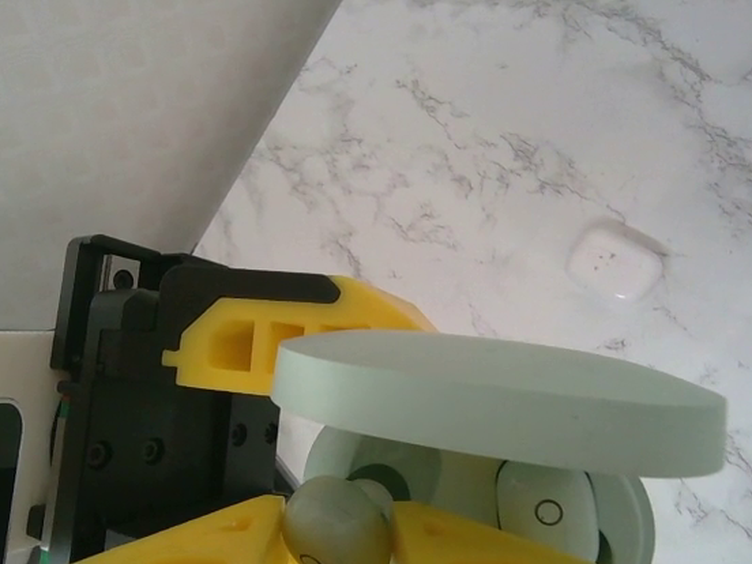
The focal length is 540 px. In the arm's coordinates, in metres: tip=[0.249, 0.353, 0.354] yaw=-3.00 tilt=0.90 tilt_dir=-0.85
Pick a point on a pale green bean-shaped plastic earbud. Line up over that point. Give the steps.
Pale green bean-shaped plastic earbud: at (333, 534)
Going straight down, the gripper lands at: (337, 521)
Offset right in the picture: about 0.006 m
Offset up in the picture: about -0.001 m
Picture right, in the arm's axes = (cos(yaw), sin(yaw)) = (cos(-3.00), sin(-3.00)) = (-0.990, -0.141)
Picture up, in the arm's axes = (-sin(yaw), cos(yaw)) = (0.141, -0.990)
Move = offset right * picture right + offset up * picture up = 0.006 * (-0.990, -0.141) + (-0.001) * (0.141, -0.990) = (-0.006, 0.000) m
New position = tip + move = (0.249, 0.353) + (-0.006, 0.000) = (0.243, 0.353) m
Distance to move = sqrt((-0.006)^2 + 0.000^2) = 0.006 m
Lined up before the move (within 0.02 m)? 0.006 < 0.02, so yes
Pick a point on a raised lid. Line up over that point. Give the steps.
Raised lid: at (499, 402)
Going straight down, the gripper lands at: (337, 521)
Offset right in the picture: about 0.039 m
Offset up in the picture: about 0.016 m
Picture right, in the arm's axes = (cos(yaw), sin(yaw)) = (cos(-3.00), sin(-3.00)) = (-0.990, -0.141)
Picture up, in the arm's axes = (-sin(yaw), cos(yaw)) = (0.141, -0.990)
Move = offset right * picture right + offset up * picture up = 0.039 * (-0.990, -0.141) + 0.016 * (0.141, -0.990) = (-0.036, -0.021) m
New position = tip + move = (0.249, 0.353) + (-0.036, -0.021) = (0.213, 0.332) m
Distance to move = sqrt((-0.036)^2 + (-0.021)^2) = 0.042 m
Lined up before the move (within 0.02 m)? 0.042 >= 0.02, so no
